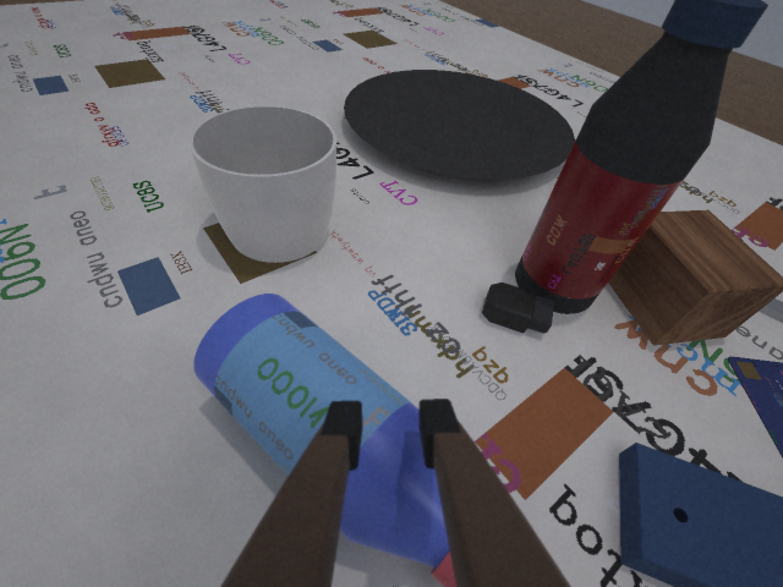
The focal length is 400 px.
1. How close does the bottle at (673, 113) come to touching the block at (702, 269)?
0.5 inches
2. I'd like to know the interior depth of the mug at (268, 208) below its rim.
2.5 inches
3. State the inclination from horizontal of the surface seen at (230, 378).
50°
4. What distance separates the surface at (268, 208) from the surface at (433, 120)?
10.0 inches
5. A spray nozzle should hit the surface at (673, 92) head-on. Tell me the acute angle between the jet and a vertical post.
66°
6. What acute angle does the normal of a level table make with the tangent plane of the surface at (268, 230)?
6°
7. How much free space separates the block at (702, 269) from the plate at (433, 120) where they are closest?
3.8 inches
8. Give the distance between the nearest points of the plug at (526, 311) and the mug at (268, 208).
4.4 inches
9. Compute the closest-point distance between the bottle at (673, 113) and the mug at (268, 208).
5.0 inches
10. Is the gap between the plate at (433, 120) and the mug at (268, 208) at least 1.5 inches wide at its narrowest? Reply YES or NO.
YES
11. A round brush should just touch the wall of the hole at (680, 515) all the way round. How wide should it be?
0.2 inches
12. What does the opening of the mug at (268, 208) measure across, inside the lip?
3.0 inches
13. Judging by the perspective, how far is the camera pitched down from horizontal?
48°
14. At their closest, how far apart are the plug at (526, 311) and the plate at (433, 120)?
4.4 inches
